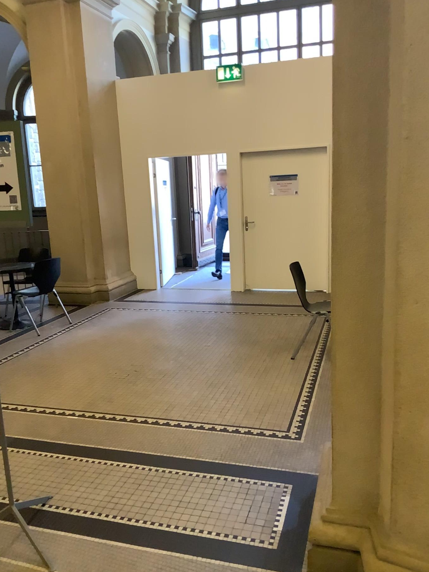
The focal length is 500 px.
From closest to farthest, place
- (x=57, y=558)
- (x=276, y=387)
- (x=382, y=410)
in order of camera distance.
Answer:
(x=382, y=410), (x=57, y=558), (x=276, y=387)

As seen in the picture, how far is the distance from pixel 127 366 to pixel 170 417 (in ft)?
3.75

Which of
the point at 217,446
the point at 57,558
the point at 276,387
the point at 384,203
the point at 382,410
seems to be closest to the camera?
the point at 384,203

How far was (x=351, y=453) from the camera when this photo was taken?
6.33ft

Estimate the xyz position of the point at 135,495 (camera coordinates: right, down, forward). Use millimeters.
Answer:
(-405, 1067, 2555)

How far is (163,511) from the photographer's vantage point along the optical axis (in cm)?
242

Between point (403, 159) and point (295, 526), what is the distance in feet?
5.47

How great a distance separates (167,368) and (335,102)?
122 inches

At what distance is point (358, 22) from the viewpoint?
1610 millimetres

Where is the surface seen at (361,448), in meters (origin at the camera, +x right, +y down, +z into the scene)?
(0.56, 0.62, 1.91)

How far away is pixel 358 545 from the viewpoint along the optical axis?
1868 millimetres

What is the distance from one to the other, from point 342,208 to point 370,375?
623 mm

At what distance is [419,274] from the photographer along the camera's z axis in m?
1.50

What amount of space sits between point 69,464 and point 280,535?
4.28 feet

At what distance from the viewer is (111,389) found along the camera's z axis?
3.94m

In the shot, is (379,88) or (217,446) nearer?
(379,88)

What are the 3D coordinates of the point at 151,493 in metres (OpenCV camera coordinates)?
(-0.32, 1.06, 2.57)

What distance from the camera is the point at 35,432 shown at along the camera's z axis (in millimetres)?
3289

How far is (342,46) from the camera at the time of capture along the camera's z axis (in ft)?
5.43

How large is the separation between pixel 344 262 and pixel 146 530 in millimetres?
1510

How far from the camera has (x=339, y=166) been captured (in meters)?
1.73

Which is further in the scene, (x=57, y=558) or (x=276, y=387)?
(x=276, y=387)
